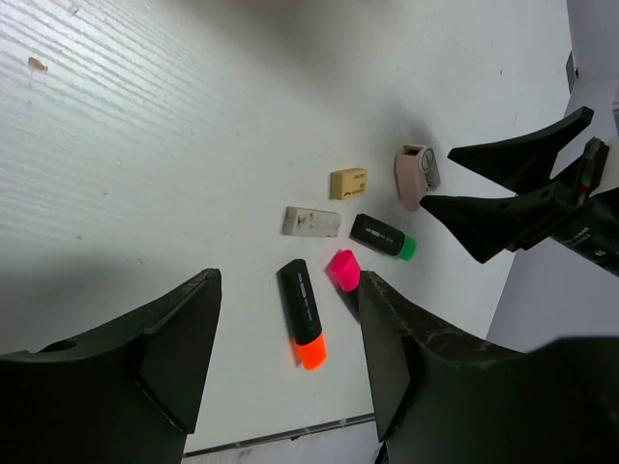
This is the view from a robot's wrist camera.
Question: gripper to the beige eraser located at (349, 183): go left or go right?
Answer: right

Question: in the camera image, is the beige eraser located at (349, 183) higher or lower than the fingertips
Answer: Higher.

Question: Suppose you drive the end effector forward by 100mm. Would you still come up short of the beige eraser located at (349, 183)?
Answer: Yep.

